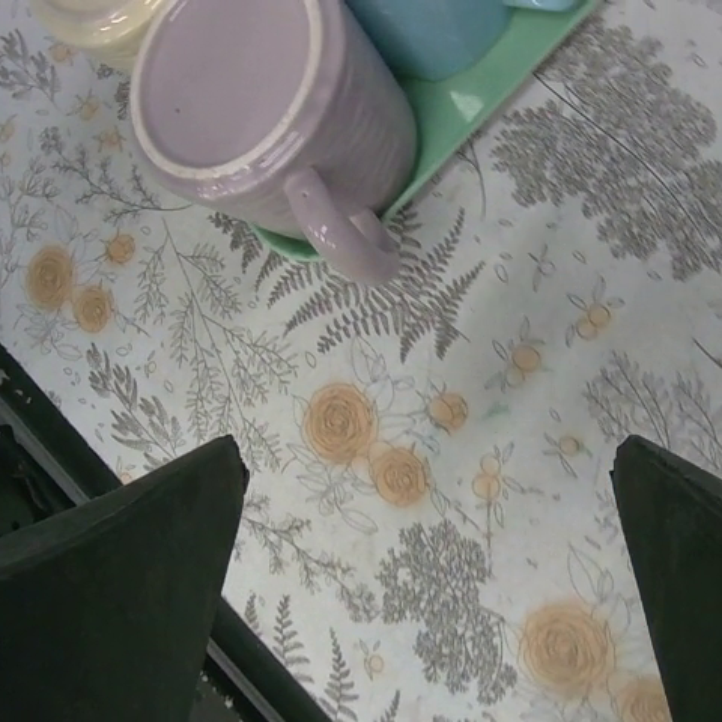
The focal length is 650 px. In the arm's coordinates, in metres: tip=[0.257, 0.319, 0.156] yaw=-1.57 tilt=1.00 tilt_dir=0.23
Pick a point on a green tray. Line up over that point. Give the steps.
Green tray: pixel (458, 101)
Going straight down, the gripper lands at: (544, 436)
Gap right in the picture ≈ -0.036 m
Gap up in the picture ≈ 0.158 m
Picture right, in the arm's axes = (cos(yaw), sin(yaw)) = (cos(-1.57), sin(-1.57)) = (0.001, -1.000)
Picture up, in the arm's axes = (-sin(yaw), cos(yaw)) = (1.000, 0.001)
Move = gap right · picture right + gap up · picture up = -0.036 · (0.001, -1.000) + 0.158 · (1.000, 0.001) = (0.158, 0.036) m
Target = tip + move = (0.257, 0.319) + (0.158, 0.036) = (0.415, 0.355) m
Length of the move = √(0.158² + 0.036²) = 0.162 m
Lined up before the move (within 0.02 m)? 0.162 ≥ 0.02, so no
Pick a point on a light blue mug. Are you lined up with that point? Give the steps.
Light blue mug: pixel (435, 36)
Going straight down, the gripper lands at: (544, 436)
Gap right in the picture ≈ -0.037 m
Gap up in the picture ≈ 0.175 m
Picture right, in the arm's axes = (cos(yaw), sin(yaw)) = (cos(-1.57), sin(-1.57)) = (0.001, -1.000)
Picture up, in the arm's axes = (-sin(yaw), cos(yaw)) = (1.000, 0.001)
Move = gap right · picture right + gap up · picture up = -0.037 · (0.001, -1.000) + 0.175 · (1.000, 0.001) = (0.175, 0.037) m
Target = tip + move = (0.257, 0.319) + (0.175, 0.037) = (0.432, 0.356) m
Length of the move = √(0.175² + 0.037²) = 0.179 m
Lined up (within 0.02 m)? 0.179 ≥ 0.02, so no
